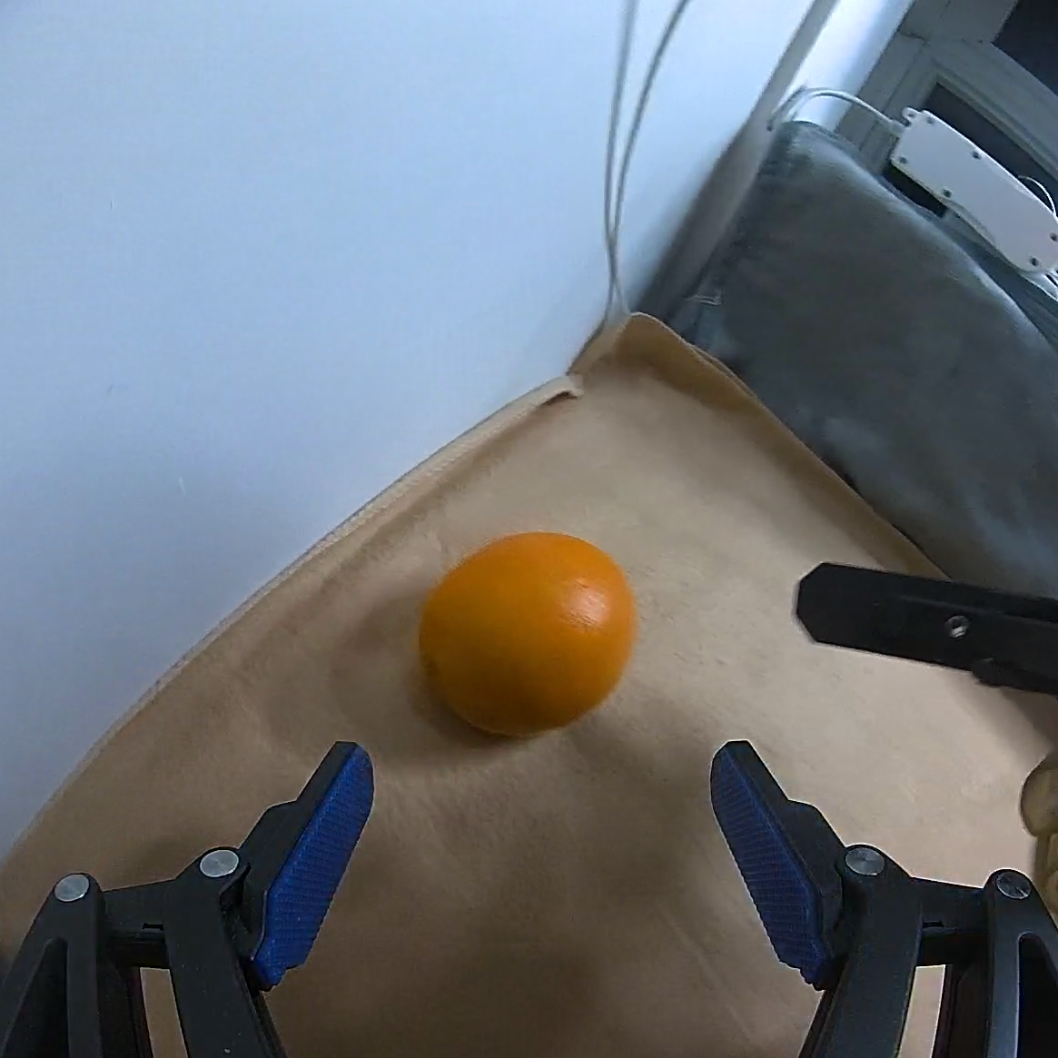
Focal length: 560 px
The true width of the orange is 6.8 cm.
Depth comparison of the orange and the grey cushion: the farther is the grey cushion.
From where the picture was taken, the tan cloth is about 15.9 cm away.
